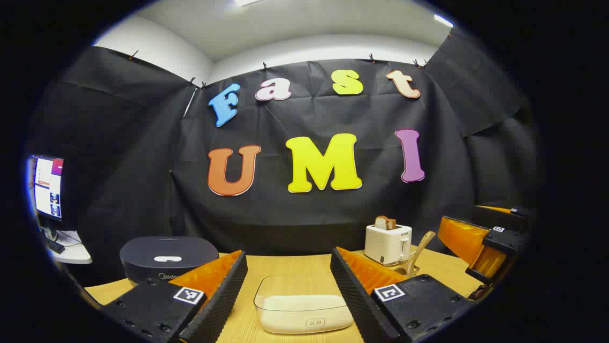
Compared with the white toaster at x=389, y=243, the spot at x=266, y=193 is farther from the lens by 27.4 centimetres.
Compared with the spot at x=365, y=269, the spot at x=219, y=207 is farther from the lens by 61.6 centimetres.
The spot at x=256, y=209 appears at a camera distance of 70.6 centimetres.
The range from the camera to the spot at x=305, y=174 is 72.0 centimetres.
